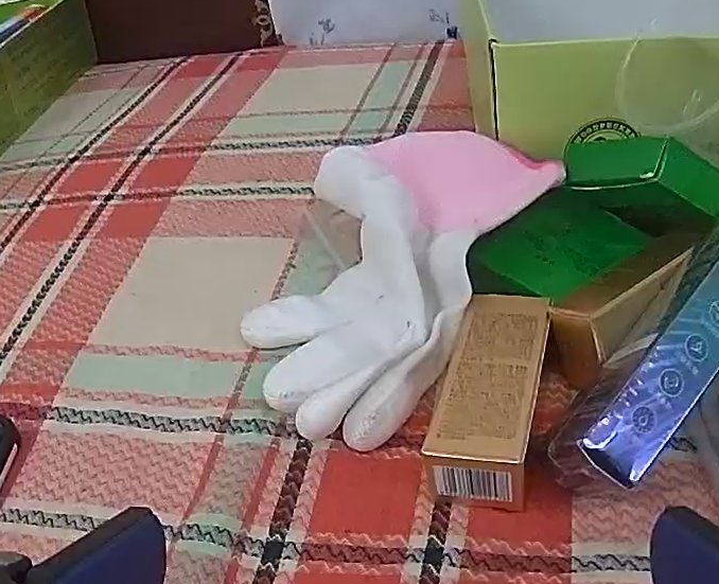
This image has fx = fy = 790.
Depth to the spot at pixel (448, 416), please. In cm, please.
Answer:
24.0
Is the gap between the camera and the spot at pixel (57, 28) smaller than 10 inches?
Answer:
no
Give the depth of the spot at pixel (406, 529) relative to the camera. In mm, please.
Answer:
234
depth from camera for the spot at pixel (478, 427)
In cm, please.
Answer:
23.3
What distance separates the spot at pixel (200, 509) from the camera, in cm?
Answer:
25.1
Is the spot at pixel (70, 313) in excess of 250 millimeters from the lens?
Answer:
yes
